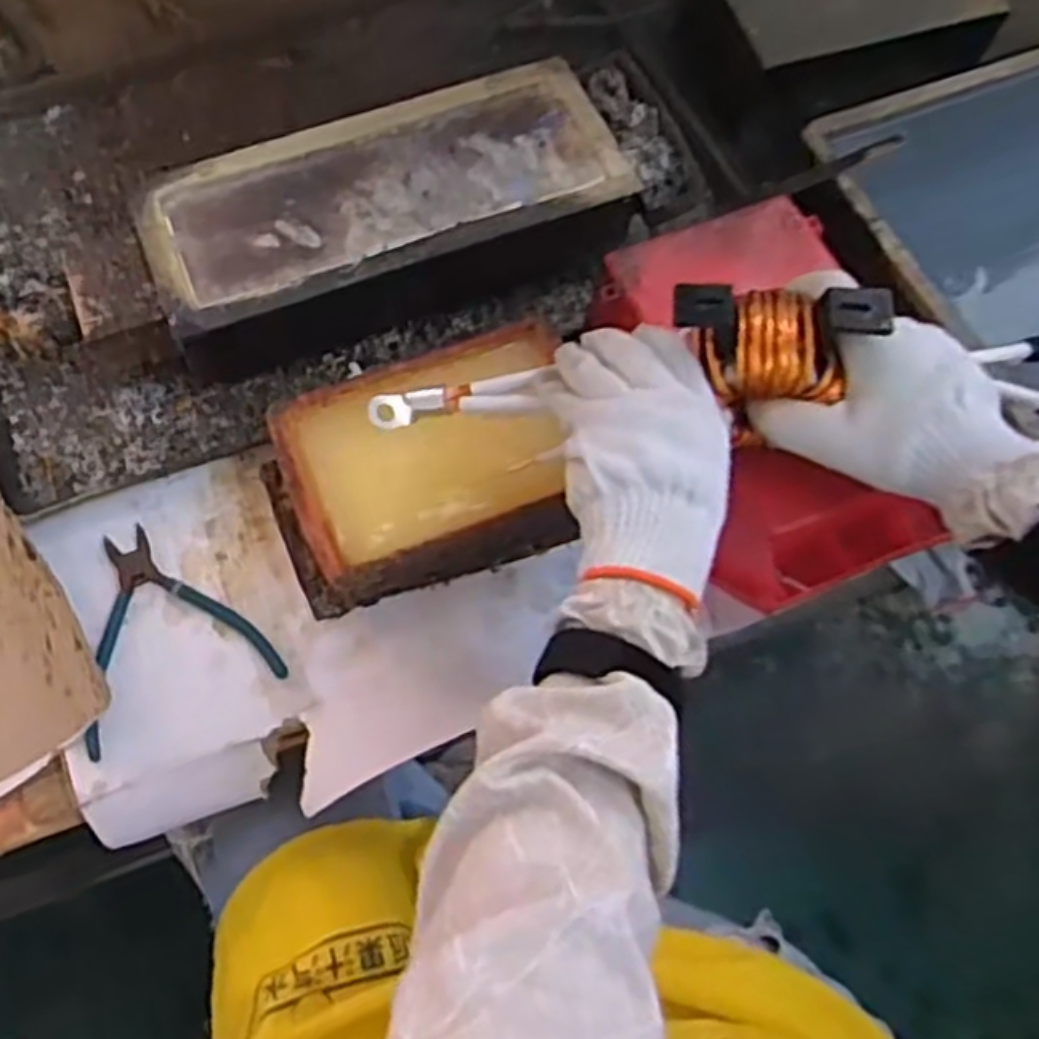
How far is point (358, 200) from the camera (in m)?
0.661
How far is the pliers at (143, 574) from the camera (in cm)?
61.9
